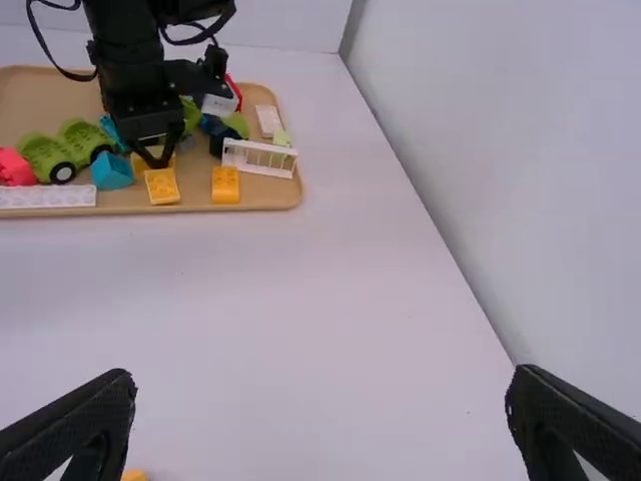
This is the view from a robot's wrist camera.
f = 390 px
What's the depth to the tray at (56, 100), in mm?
517
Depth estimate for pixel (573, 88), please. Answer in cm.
39.4
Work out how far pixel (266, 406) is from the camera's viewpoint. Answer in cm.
35.9
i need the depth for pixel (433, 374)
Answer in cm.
42.3
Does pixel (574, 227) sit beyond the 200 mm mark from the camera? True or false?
True
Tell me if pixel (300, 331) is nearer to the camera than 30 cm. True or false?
False
